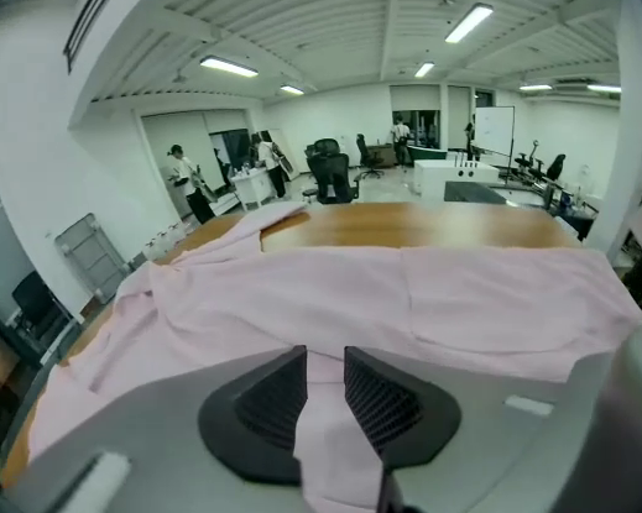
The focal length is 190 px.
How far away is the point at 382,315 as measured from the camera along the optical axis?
0.551 ft

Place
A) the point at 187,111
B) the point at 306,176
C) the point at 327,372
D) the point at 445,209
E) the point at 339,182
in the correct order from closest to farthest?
the point at 327,372 → the point at 445,209 → the point at 339,182 → the point at 187,111 → the point at 306,176

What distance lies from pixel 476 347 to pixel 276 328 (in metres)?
0.193

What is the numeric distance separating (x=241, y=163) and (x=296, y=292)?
18.667 feet

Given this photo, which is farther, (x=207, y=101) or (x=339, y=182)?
(x=207, y=101)

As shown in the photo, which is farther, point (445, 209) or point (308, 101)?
point (308, 101)

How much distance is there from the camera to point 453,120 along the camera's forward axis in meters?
4.261

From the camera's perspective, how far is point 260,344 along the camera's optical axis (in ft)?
0.578

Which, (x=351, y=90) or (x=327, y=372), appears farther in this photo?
(x=351, y=90)

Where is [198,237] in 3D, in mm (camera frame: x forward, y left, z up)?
(475, 347, 53)

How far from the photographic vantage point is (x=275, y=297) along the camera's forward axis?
21.5cm

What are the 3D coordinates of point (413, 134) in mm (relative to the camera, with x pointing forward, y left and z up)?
(4905, -2908, 3859)

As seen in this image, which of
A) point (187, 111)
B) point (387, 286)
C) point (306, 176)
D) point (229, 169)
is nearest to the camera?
point (387, 286)

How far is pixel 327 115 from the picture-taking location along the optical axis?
16.253 ft

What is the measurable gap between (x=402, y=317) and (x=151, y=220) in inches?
147.80

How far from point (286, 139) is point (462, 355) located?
687.3 cm

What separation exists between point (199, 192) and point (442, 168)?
4280 millimetres

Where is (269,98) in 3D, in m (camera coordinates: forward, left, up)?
(4.815, 1.662, 5.077)

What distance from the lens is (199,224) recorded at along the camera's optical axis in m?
3.303

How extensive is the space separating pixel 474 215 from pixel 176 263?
61.3cm

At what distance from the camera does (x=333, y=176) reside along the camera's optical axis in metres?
2.171

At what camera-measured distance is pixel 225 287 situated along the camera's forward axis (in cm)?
23.8

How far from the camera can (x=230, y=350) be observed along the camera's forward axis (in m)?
0.174
